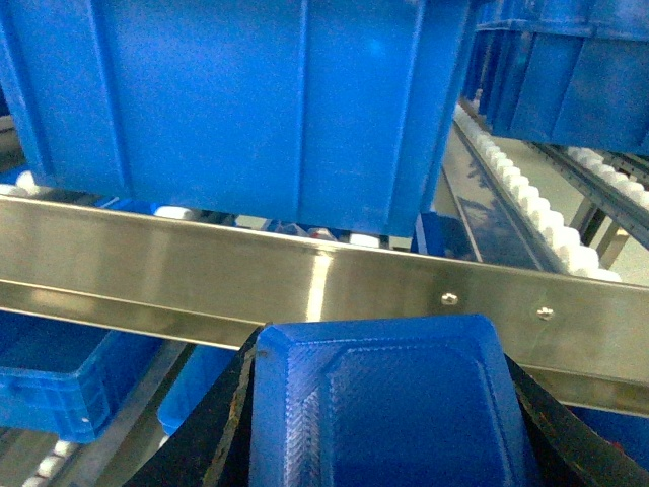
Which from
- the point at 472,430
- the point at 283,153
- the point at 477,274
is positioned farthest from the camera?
the point at 283,153

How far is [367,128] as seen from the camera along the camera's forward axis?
10.69 inches

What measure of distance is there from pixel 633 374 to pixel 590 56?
533mm

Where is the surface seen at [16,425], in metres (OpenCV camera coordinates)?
(-0.538, 0.292, 0.694)

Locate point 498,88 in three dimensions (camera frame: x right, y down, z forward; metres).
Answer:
(0.272, -0.274, 0.676)

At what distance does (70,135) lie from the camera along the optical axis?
0.306 meters

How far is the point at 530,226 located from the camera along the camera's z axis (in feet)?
1.235

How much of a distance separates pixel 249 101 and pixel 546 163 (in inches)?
21.09

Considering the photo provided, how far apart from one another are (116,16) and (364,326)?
290 mm

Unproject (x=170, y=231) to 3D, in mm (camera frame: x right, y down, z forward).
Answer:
(-103, -14, 258)

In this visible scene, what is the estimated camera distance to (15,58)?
0.279m

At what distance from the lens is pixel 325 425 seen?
63 millimetres

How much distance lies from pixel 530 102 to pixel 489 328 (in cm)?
68.9

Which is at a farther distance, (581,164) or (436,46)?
(581,164)

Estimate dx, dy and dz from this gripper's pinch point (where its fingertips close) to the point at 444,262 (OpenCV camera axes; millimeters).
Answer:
(57, -18, 144)

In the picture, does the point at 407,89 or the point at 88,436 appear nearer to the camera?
the point at 407,89

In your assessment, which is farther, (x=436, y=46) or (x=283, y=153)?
(x=283, y=153)

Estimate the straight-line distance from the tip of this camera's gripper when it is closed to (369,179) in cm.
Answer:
20.4

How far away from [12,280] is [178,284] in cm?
12.4

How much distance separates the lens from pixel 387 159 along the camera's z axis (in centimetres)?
28.0

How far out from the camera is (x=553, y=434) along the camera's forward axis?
0.069 m

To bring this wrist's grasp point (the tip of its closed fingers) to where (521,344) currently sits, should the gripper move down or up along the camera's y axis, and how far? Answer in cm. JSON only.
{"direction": "down", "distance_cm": 3.5}

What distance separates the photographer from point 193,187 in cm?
31.2

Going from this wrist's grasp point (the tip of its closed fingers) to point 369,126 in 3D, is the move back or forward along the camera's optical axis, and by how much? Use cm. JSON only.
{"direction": "forward", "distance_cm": 17.1}

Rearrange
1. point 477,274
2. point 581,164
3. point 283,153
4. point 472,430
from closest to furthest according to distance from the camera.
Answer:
point 472,430, point 477,274, point 283,153, point 581,164

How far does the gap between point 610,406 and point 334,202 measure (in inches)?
9.35

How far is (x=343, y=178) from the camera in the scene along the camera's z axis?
0.958 feet
